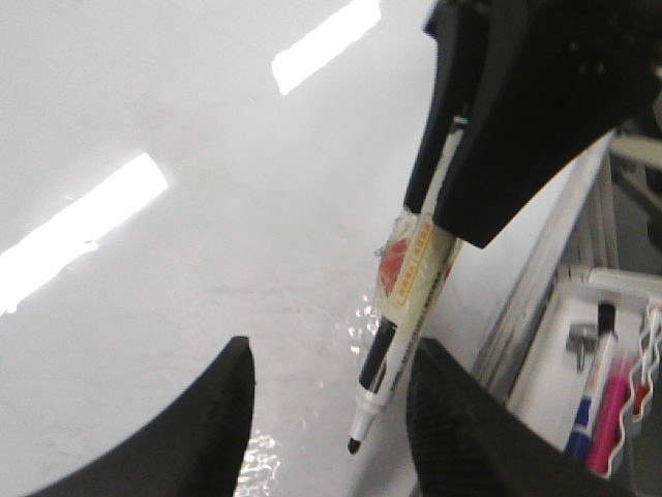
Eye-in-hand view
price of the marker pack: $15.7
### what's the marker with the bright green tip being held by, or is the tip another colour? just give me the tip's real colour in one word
black

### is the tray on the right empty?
no, there are things in it

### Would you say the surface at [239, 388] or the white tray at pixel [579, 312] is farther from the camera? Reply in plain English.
The white tray at pixel [579, 312] is the more distant one.

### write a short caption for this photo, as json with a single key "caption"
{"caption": "a marker held by black gripper fingers in front of a shiny white surface"}

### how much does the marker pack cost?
the marker pack costs $15.7.

